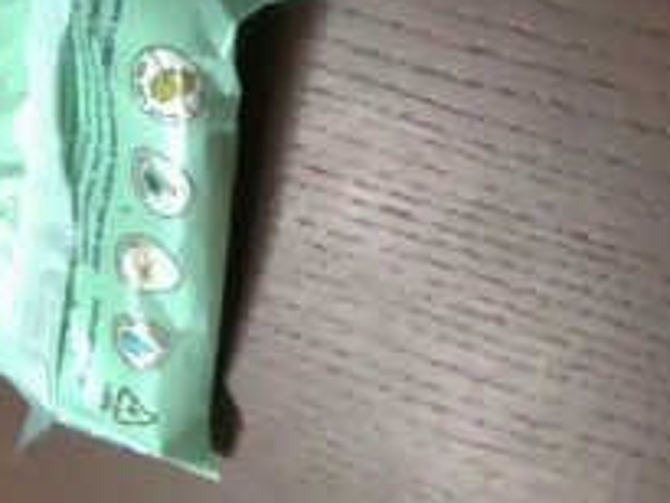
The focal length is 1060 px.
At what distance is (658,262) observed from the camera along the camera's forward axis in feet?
0.597

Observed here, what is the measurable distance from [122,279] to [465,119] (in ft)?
0.218

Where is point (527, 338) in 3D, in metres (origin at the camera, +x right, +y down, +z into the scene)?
(0.036, 0.016, 0.197)

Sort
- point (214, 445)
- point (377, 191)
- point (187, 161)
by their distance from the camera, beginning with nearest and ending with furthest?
point (187, 161) → point (377, 191) → point (214, 445)

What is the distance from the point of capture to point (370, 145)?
0.190 m

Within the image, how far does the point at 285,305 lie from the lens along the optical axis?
0.211 meters

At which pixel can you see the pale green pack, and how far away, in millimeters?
(70, 132), 182 millimeters

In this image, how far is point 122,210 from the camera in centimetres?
18.2

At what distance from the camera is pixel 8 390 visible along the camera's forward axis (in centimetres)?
24.7

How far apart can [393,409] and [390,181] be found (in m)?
0.050

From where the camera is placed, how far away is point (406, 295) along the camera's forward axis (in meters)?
0.201

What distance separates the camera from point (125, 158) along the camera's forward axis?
0.577 feet

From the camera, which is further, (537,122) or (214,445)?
(214,445)

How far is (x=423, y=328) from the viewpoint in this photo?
20.3 centimetres

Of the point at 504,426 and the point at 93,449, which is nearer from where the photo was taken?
the point at 504,426

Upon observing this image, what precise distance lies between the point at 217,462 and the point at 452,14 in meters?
0.115

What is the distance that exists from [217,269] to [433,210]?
0.040 m

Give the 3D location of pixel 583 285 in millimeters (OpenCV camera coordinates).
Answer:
(44, 6, 189)
